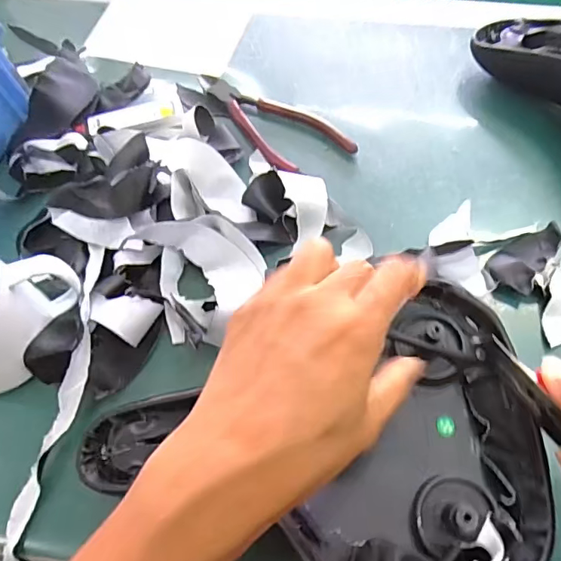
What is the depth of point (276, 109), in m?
0.408
